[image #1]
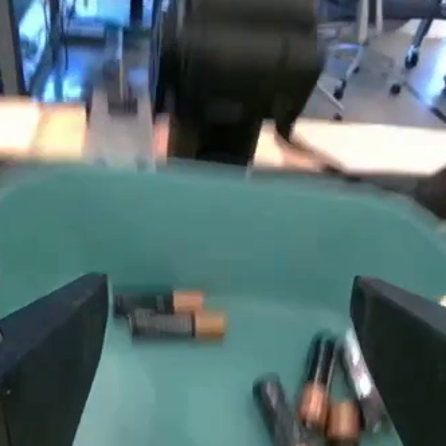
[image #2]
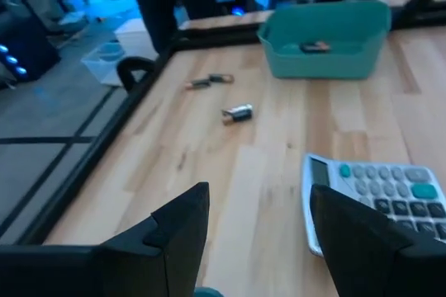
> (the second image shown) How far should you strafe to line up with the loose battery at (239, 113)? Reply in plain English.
9 mm left or so.
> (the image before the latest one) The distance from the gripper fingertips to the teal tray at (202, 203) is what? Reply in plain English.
approx 109 mm
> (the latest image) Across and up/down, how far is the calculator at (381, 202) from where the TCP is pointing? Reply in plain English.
Move the gripper 133 mm right and 84 mm down.
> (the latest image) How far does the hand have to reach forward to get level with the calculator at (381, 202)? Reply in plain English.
137 mm or so.
